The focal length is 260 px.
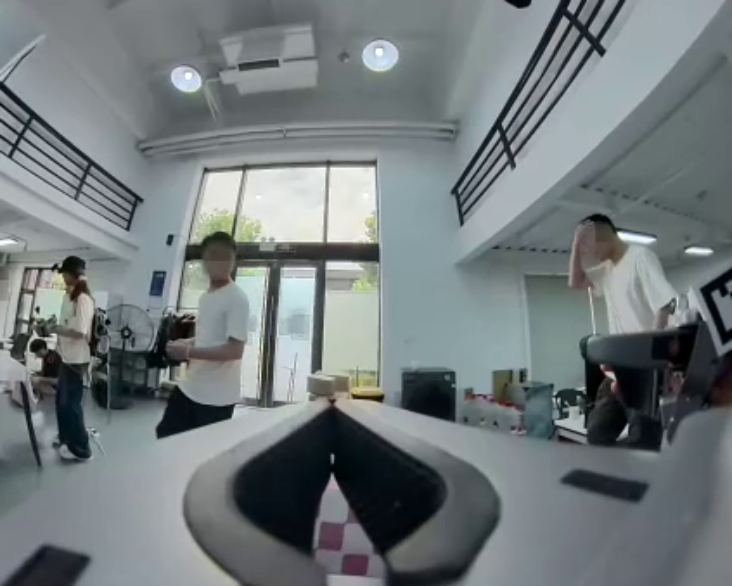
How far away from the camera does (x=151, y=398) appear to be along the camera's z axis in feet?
10.447

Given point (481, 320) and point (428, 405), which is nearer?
point (428, 405)

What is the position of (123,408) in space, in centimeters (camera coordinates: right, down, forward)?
(-312.6, 165.2, 245.0)

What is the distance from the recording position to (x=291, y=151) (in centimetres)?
419.2

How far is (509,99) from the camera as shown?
235.9 cm

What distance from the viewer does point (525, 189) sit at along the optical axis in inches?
90.01

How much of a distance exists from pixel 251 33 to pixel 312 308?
14.107 ft

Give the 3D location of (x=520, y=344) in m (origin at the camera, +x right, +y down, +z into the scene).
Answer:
(2.440, 0.838, 3.917)

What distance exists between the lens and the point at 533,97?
85.77 inches

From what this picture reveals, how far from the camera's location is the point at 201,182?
167.38 inches

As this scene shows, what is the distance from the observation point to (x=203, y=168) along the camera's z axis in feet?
13.893

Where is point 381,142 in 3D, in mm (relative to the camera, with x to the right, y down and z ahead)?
(351, -2754, 4358)

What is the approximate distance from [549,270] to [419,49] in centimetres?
430.7

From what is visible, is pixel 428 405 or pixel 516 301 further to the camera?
pixel 516 301

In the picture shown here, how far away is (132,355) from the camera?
10.286 ft

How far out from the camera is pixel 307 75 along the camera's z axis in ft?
10.514

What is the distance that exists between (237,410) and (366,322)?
7.785 ft

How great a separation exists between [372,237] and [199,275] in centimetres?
312.7

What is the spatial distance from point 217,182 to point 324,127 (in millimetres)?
2420

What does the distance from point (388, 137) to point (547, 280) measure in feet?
12.175
